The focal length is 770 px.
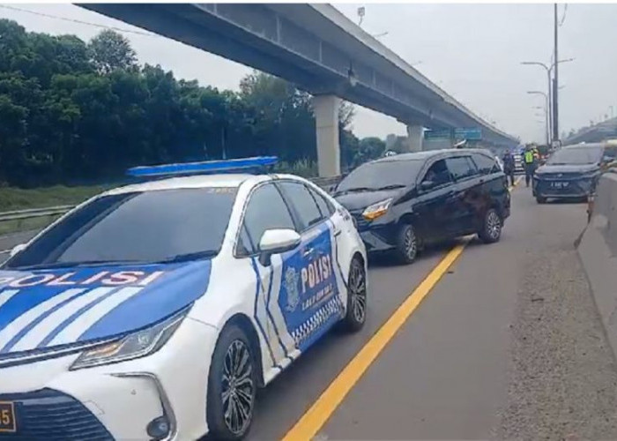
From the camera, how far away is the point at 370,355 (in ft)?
20.5

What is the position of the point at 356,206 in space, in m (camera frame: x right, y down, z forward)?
(0.69, -0.20, 11.04)

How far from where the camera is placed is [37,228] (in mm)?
22875

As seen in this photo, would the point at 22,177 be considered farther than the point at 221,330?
Yes

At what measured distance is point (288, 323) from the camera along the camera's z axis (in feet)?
17.2

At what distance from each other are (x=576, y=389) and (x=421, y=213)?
6.46 m

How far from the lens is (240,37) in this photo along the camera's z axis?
2767cm

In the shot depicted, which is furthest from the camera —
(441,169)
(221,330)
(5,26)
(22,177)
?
(5,26)

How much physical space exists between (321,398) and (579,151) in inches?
789

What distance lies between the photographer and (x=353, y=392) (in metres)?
5.32

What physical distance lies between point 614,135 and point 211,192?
53019 millimetres

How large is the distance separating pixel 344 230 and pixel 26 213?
17.5 meters

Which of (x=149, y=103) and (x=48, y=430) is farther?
(x=149, y=103)

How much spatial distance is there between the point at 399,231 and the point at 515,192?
19.6m

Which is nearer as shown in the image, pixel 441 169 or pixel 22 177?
pixel 441 169

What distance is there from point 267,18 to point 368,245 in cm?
1892

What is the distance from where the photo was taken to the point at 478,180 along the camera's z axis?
42.8 feet

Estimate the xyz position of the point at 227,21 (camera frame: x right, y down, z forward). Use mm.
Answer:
(-2603, -6416, 24750)

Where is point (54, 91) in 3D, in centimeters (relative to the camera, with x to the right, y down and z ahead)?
(-1679, -853, 5062)

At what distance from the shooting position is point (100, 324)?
146 inches

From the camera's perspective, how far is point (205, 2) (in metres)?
23.1

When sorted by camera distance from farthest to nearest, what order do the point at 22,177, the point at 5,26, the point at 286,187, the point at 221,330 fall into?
1. the point at 5,26
2. the point at 22,177
3. the point at 286,187
4. the point at 221,330

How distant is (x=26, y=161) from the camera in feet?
158
